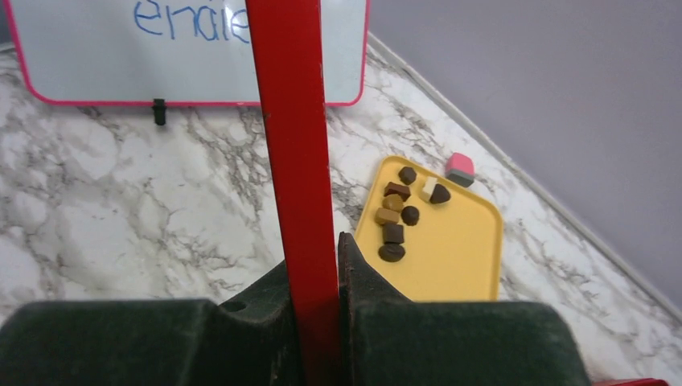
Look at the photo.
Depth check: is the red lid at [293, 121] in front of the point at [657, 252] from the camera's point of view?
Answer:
yes
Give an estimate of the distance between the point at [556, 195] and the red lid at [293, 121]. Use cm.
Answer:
The Euclidean distance from the point at [556, 195] to the red lid at [293, 121] measures 71.7 cm.
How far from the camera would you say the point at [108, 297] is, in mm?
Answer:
Seen from the camera, the point at [108, 297] lies at a depth of 345 mm.
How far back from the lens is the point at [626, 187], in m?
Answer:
The range from the camera to the point at [626, 187] is 0.574 m.
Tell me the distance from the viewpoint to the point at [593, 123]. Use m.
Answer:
From where the picture was taken, the point at [593, 123] is about 0.554 m away.
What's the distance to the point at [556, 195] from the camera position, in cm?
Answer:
In this image, the depth of the point at [556, 195] is roughly 65.3 cm.
